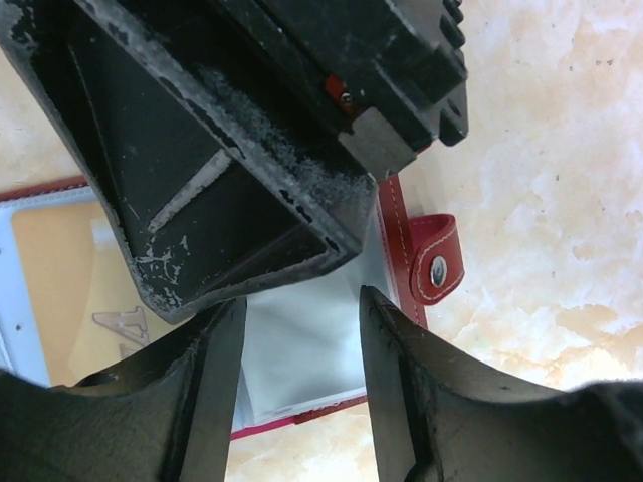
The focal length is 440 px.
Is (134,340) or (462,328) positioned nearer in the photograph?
(134,340)

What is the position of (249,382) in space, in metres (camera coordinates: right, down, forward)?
(-0.026, 0.051, 0.154)

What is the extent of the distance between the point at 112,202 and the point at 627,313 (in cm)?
21.2

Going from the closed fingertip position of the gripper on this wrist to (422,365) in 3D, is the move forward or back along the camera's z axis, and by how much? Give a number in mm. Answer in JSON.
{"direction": "back", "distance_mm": 67}

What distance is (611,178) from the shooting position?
0.610ft

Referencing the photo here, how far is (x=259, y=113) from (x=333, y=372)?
4.79 inches

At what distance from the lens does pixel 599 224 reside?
0.19 m

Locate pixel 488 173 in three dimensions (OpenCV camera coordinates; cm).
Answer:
(6.5, -2.6, 17.3)

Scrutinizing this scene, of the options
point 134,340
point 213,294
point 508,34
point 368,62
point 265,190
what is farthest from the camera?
point 508,34

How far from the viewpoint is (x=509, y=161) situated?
6.85 inches

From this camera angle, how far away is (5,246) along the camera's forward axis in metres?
0.12

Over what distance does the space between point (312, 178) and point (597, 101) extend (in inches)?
6.66

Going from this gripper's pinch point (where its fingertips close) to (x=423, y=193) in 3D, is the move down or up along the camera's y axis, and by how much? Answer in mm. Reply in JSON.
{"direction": "up", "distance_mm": 37}

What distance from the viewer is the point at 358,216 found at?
68mm

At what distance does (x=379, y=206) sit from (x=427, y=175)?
0.076 ft

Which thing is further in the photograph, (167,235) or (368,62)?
(167,235)

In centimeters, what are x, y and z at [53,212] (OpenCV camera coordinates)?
(-8.2, -0.9, 12.8)

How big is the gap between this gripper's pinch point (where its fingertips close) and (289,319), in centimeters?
1.2

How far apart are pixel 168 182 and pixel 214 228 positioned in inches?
0.52

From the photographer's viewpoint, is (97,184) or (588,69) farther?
(588,69)

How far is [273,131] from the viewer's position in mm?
61

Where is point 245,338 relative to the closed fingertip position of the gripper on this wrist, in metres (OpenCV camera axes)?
(-0.019, 0.015, 0.002)

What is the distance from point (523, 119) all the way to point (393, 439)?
0.445 ft

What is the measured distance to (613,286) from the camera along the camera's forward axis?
193 mm

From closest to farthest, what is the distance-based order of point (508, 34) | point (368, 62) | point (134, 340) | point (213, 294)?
1. point (368, 62)
2. point (213, 294)
3. point (134, 340)
4. point (508, 34)

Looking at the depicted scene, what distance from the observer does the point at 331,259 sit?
6.8cm

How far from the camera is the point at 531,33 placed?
170 millimetres
